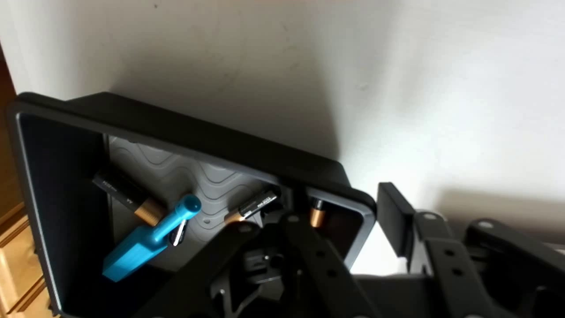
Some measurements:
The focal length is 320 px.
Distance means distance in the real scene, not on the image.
How far is the spot at (x=528, y=136) to the spot at (x=218, y=20)? Reply in plain English.

I'd say 0.171 meters.

What is the direct line distance between the spot at (x=374, y=105) and the spot at (x=367, y=50)? Reply in plain English.

Roughly 0.030 meters.

How far into the scene is the spot at (x=218, y=20), counting from the camera? Reply in plain English.

Depth: 0.160 meters.

Depth-wise, which is further back, the spot at (x=272, y=299) or the spot at (x=386, y=29)? Reply in plain English.

The spot at (x=272, y=299), it's more distant.

Length of the straight line joining the spot at (x=272, y=299) and the spot at (x=386, y=29)? Reply in plain English.

Estimated: 0.220 meters.

Depth to the spot at (x=467, y=85), please. Reply in plain English.

Its depth is about 0.161 meters.

